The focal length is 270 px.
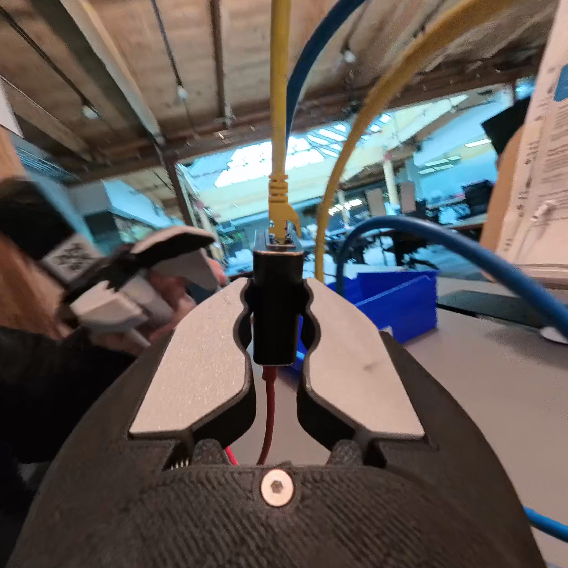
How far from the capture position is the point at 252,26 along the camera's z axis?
3.419 metres

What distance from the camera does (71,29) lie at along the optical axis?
2.732 metres

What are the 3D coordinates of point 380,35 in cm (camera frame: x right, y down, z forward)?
(140.6, -362.2, 427.5)

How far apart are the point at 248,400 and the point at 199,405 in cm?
1.2

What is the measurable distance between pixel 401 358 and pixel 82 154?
18.809 ft

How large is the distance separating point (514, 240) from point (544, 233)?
0.103ft

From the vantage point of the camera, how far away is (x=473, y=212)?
426.2 cm

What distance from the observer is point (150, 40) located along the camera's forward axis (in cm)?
316.7

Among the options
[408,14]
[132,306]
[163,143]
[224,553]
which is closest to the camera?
[224,553]

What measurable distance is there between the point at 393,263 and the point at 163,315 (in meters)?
5.208

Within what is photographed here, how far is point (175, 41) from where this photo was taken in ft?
10.763

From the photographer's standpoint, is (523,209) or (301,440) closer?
(301,440)

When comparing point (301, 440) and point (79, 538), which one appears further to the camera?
point (301, 440)

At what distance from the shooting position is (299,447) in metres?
0.291

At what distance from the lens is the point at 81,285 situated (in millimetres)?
207

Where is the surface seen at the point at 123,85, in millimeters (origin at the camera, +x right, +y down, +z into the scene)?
(-1887, -2295, 3273)

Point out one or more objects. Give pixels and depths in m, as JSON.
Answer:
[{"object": "counter", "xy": [478, 378], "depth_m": 0.332}]

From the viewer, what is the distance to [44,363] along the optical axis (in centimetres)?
35.1
